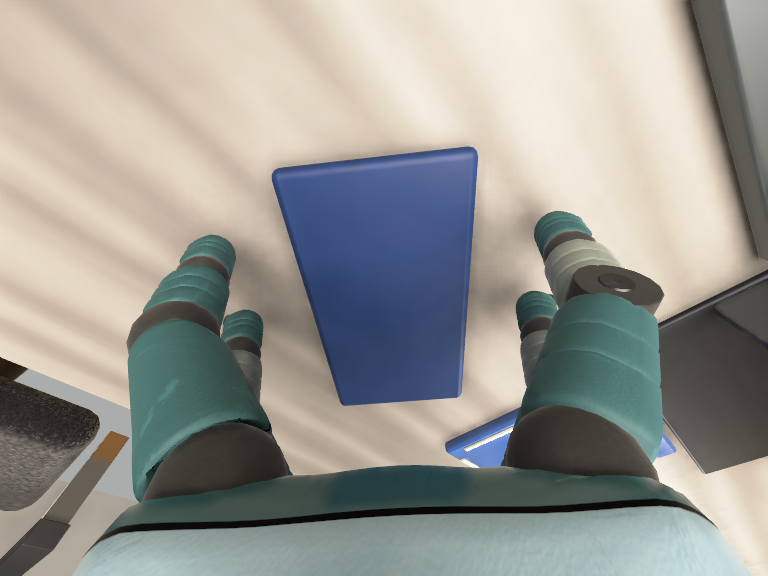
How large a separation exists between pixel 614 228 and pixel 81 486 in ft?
3.282

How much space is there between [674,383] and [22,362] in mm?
405

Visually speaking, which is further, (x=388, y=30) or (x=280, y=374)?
(x=280, y=374)

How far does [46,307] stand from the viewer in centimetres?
15.6

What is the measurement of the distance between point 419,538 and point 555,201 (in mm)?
135

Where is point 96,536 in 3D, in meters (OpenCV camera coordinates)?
(-1.786, 1.544, 1.846)

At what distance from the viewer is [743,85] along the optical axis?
0.096m

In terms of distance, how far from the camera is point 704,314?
15.8cm

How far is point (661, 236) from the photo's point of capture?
13.7 centimetres

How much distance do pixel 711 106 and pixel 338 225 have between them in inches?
5.68

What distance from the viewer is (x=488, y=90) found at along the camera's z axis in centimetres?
10.4

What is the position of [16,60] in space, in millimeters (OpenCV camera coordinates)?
(-121, -75, 98)

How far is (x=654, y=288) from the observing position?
0.067 m

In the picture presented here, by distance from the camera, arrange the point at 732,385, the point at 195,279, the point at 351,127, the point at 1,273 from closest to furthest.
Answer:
the point at 195,279
the point at 351,127
the point at 1,273
the point at 732,385

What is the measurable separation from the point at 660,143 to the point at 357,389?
0.185 meters

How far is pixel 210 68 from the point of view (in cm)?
10.0

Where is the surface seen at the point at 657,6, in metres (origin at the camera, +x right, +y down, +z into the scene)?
(0.085, -0.088, 0.092)

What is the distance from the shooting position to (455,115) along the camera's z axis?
10.8 centimetres

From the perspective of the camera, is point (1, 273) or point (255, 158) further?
point (1, 273)

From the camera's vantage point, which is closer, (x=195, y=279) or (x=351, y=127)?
(x=195, y=279)

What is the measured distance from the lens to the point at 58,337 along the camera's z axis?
168mm

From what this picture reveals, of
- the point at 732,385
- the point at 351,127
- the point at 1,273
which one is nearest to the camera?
the point at 351,127

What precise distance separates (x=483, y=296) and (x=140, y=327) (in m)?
0.138
